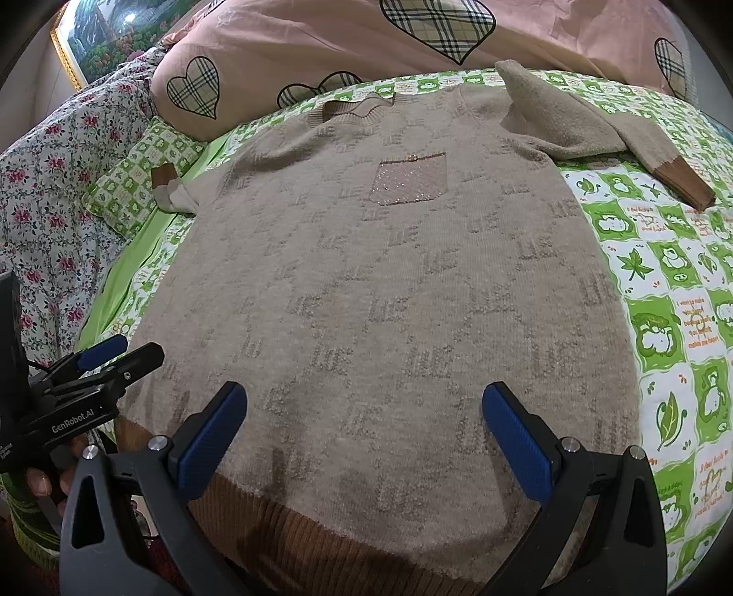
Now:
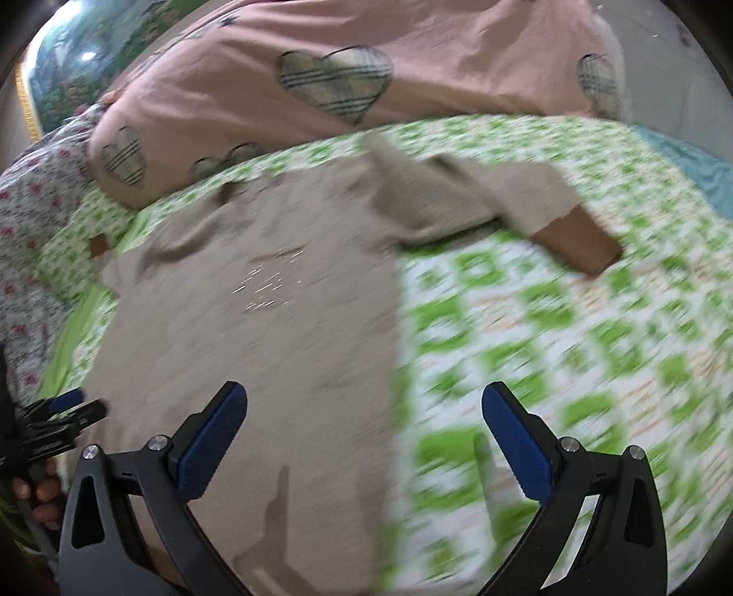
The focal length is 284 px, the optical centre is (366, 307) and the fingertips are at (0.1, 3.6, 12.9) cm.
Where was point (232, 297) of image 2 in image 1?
[364, 194]
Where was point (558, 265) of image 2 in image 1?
[673, 197]
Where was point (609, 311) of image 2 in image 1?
[715, 238]
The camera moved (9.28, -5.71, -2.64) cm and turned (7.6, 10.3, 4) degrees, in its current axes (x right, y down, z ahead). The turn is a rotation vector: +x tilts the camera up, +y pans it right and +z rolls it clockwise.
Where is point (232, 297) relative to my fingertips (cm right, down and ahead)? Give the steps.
Same point in image 1: (364, 194)
Lens distortion: too large to triangulate
Estimated depth ≈ 27.5 cm
Right of the camera ≈ -14.0 cm
Down from the camera ≈ -1.0 cm
From the fingertips = (right, down, depth) - fingertips = (-14.0, -1.0, 27.5) - (0.1, 3.6, 12.9) = (-14.1, -4.6, 14.6) cm
Between the fingers? no
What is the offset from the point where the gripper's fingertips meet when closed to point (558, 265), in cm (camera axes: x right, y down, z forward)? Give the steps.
Same point in image 1: (673, 197)
Lens distortion: too large to triangulate
Estimated depth ≈ 19.8 cm
Right of the camera ≈ 16.3 cm
Down from the camera ≈ -3.5 cm
From the fingertips = (right, down, depth) - fingertips = (16.3, -3.5, 19.8) - (0.1, 3.6, 12.9) = (16.2, -7.1, 6.9) cm
Between the fingers? no
